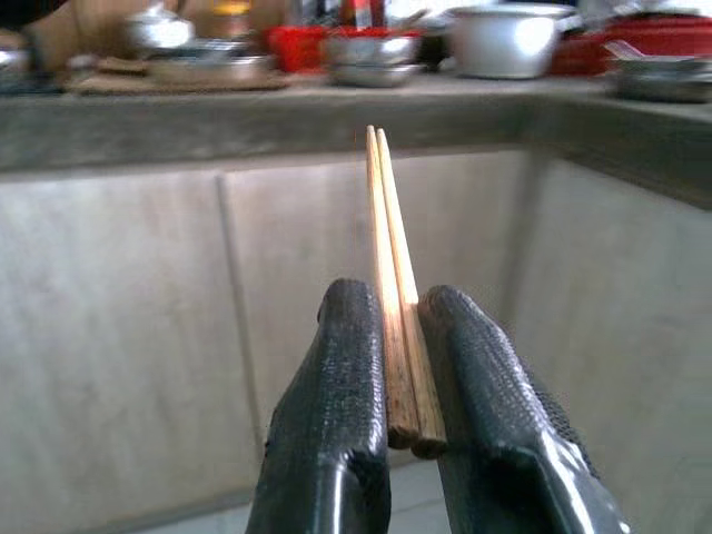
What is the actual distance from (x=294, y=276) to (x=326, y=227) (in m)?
0.094

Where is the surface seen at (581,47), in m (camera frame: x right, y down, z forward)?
(0.494, -0.476, 1.002)

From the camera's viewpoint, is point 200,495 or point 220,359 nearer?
point 220,359

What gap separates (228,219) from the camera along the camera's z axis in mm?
639

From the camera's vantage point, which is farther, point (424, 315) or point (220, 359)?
point (220, 359)

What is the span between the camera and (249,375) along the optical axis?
0.776m

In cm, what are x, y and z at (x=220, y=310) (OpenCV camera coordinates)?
(-21.2, 7.5, 70.4)

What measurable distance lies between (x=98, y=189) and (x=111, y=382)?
315mm

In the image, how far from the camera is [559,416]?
63 mm

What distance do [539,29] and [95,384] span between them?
0.977 metres

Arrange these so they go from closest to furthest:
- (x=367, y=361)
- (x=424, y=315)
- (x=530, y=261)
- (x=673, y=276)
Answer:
(x=367, y=361), (x=424, y=315), (x=673, y=276), (x=530, y=261)

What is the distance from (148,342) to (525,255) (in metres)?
0.650

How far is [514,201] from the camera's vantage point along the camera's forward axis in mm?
775

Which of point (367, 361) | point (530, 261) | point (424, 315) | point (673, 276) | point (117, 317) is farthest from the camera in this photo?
point (530, 261)

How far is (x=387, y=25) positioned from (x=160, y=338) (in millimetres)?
749

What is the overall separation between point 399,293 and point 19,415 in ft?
2.695

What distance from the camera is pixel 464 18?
2.853 feet

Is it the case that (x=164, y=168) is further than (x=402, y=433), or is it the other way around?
(x=164, y=168)

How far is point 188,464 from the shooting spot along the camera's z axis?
2.740 feet

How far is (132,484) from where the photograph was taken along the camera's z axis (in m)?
0.823

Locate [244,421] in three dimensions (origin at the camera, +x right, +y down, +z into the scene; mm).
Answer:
(-206, 288, 823)

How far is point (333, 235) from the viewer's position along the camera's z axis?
2.288 feet

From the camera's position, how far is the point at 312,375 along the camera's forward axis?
67mm
